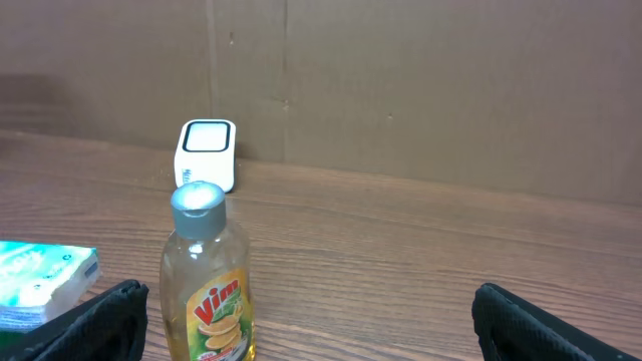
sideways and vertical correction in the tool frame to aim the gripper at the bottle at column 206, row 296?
71 millimeters to the left, then 81 millimeters down
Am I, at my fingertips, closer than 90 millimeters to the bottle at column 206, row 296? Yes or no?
No
